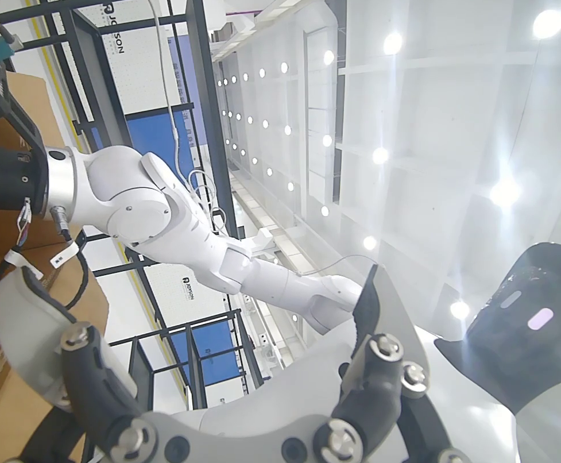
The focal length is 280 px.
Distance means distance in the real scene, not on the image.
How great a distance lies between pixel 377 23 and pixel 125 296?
564.4 centimetres

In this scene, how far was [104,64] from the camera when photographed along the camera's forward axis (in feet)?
3.000

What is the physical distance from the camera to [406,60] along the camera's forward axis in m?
4.672

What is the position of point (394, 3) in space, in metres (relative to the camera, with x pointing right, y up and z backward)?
(1.753, 3.501, -4.572)

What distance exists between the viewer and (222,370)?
3789 millimetres

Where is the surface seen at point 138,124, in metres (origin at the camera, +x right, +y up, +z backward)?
(-1.353, 1.034, -2.538)

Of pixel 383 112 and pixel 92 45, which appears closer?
pixel 92 45

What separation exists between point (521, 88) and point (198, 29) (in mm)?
4592

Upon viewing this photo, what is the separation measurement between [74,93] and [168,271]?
2041 millimetres

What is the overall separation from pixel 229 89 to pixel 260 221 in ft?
12.118

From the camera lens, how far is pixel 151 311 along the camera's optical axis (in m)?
3.337

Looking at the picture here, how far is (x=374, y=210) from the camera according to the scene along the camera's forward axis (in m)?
5.644

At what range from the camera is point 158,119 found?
2.585m

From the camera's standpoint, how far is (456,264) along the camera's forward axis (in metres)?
4.720

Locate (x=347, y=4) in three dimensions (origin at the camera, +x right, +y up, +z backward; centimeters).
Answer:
(116.5, 397.4, -515.9)

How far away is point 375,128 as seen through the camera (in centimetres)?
531.0

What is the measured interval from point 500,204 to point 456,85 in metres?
1.769

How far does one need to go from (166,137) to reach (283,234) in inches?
190.73

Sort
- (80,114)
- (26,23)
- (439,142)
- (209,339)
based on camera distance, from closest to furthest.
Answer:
(26,23)
(80,114)
(209,339)
(439,142)

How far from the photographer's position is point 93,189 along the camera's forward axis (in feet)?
0.891

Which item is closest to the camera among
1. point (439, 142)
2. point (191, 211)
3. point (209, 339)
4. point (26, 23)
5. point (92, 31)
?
point (191, 211)

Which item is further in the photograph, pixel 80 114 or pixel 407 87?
pixel 407 87
